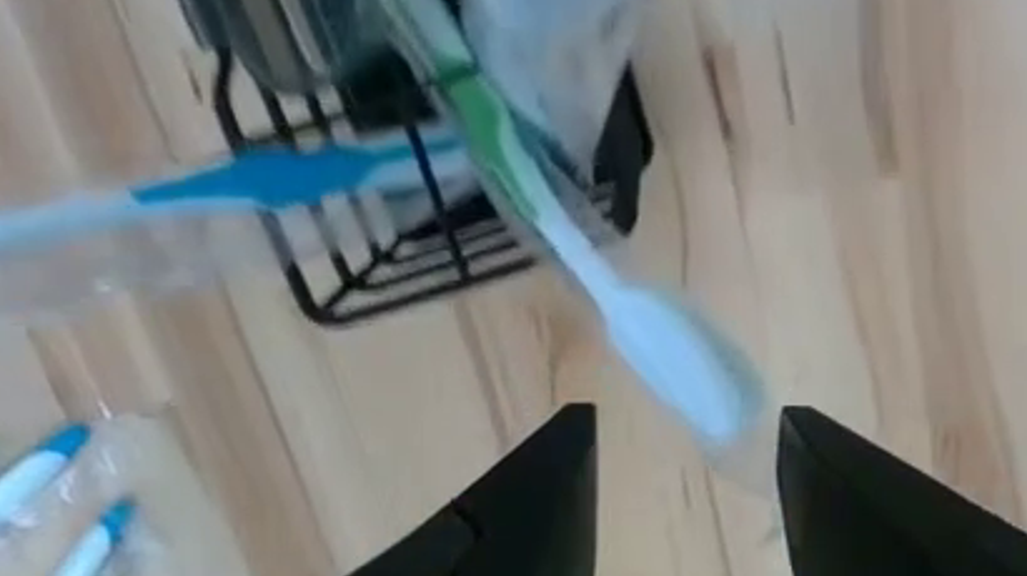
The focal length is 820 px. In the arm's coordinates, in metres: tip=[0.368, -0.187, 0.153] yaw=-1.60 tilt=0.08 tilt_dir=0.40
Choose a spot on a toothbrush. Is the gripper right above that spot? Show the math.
Toothbrush: pixel (1, 499)
Spot straight below the gripper: (661, 215)
Error right in the image ≈ -0.246 m
Error up in the image ≈ -0.111 m
Image right, in the arm's axes = (cos(yaw), sin(yaw)) = (cos(-1.60), sin(-1.60)) = (-0.029, -1.000)
Image up, in the arm's axes = (-sin(yaw), cos(yaw)) = (1.000, -0.029)
Move = error right × image right + error up × image up = -0.246 × (-0.029, -1.000) + (-0.111) × (1.000, -0.029) = (-0.104, 0.249) m
Target = tip + move = (0.368, -0.187) + (-0.104, 0.249) = (0.264, 0.062) m
Length of the move = √((-0.104)² + 0.249²) = 0.270 m
Lined up (within 0.02 m)? 0.270 ≥ 0.02, so no
